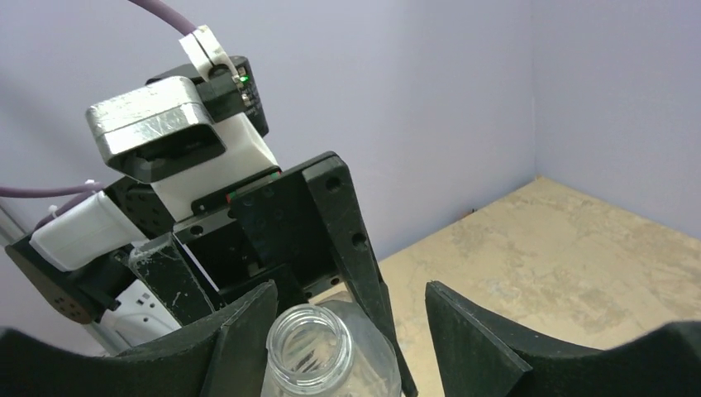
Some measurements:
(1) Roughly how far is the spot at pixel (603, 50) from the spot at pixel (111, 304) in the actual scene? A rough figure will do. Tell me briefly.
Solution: Somewhere around 35 in.
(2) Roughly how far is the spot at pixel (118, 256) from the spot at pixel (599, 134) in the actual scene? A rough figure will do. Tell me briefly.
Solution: Somewhere around 35 in.
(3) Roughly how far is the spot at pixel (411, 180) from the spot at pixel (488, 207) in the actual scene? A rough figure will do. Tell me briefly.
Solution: Somewhere around 9 in.
